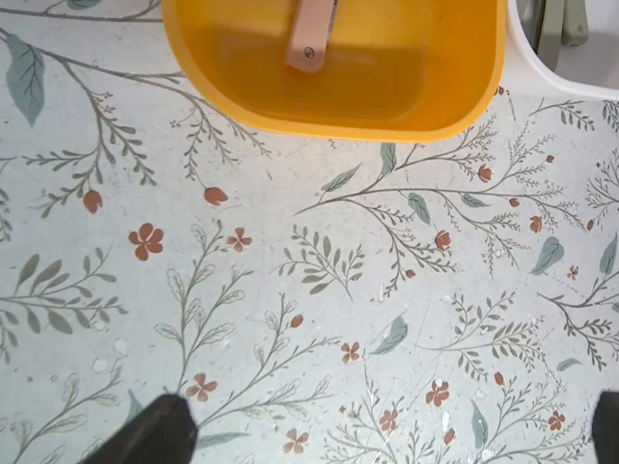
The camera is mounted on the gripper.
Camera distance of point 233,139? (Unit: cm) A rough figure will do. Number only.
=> 25
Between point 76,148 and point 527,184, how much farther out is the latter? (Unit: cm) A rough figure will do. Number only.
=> 5
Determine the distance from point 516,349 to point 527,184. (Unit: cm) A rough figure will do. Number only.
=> 11
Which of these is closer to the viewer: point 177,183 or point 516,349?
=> point 177,183
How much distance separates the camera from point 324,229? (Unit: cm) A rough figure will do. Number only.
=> 27
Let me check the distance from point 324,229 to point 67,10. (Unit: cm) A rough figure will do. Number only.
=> 17
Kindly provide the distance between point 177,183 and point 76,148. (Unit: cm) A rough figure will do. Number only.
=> 5
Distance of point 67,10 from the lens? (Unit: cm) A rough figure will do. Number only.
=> 24
